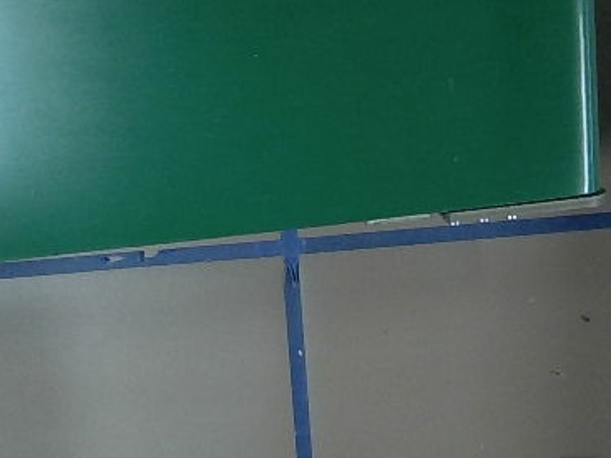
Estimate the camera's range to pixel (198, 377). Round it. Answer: 0.48 meters
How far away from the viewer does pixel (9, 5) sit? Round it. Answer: 0.35 meters
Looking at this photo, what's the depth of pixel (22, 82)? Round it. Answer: 0.36 meters
